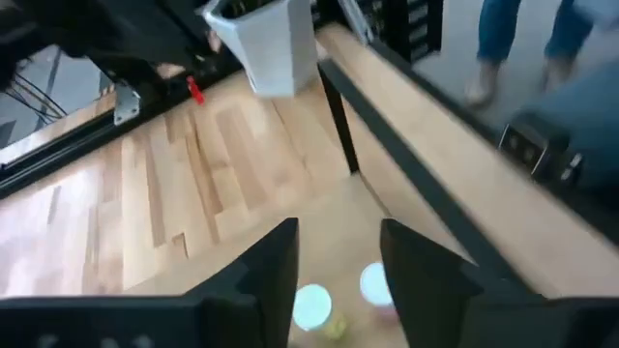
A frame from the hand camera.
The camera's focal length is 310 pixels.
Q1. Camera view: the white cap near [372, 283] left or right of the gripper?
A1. right

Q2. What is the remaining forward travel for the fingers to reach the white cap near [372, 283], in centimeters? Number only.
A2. 6.1

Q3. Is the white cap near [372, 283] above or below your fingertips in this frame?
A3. below

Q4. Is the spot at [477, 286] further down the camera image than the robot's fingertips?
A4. yes

